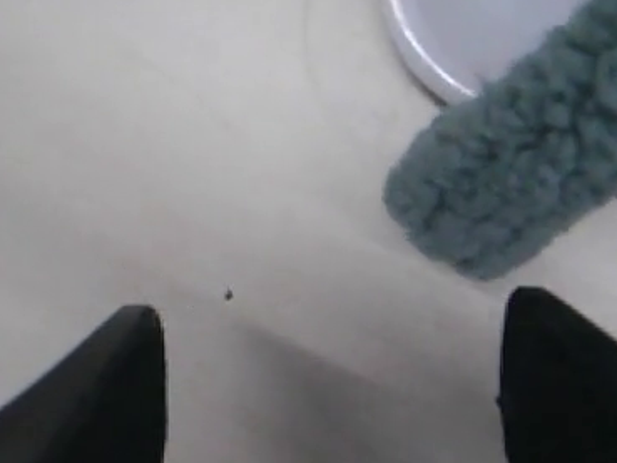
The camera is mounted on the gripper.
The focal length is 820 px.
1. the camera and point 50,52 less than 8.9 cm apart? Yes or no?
no
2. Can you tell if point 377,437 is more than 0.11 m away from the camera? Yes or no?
yes
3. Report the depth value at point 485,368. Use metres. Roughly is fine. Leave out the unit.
0.17
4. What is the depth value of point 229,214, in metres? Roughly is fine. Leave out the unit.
0.18
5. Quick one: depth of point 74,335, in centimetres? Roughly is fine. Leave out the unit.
18
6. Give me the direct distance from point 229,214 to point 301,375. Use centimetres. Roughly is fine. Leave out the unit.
4
